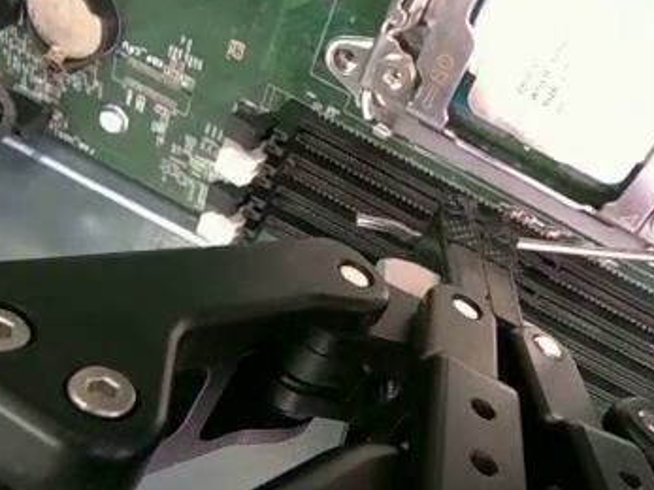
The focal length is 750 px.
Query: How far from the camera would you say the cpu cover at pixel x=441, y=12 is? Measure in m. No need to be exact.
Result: 0.15
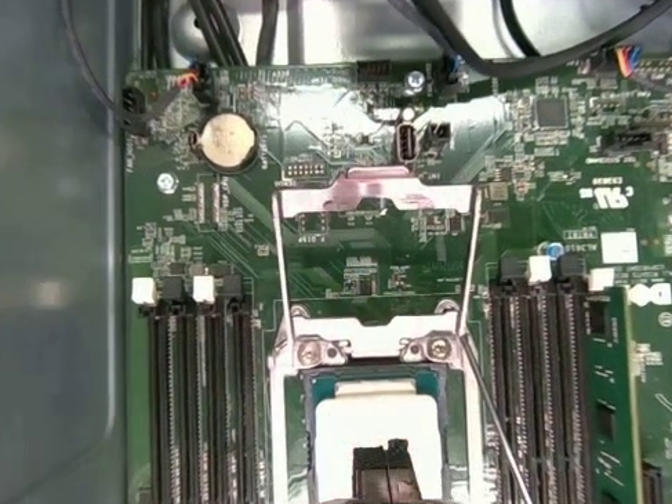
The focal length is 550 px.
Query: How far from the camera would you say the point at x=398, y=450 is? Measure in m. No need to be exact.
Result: 0.15
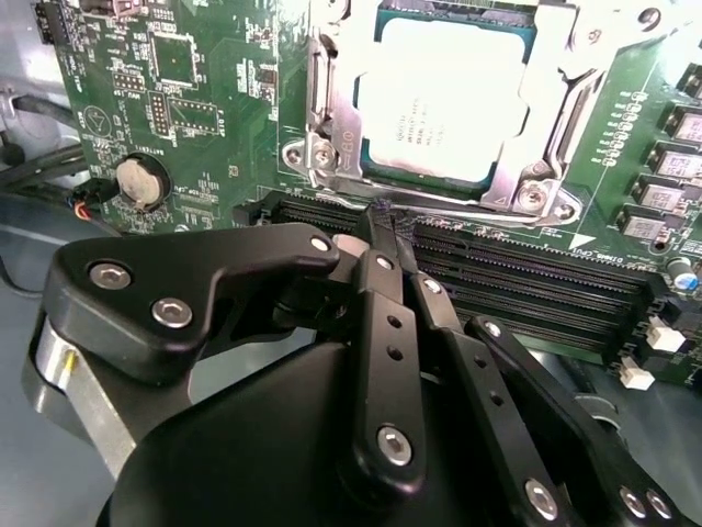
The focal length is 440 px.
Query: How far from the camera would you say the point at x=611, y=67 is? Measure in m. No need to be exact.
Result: 0.12
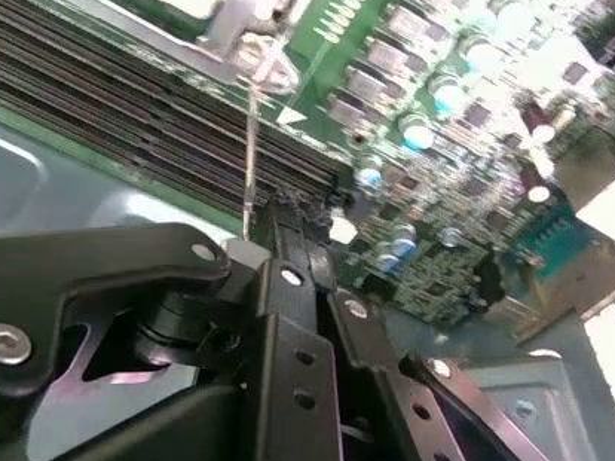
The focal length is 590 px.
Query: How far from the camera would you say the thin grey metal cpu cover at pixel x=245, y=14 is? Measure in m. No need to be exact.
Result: 0.17
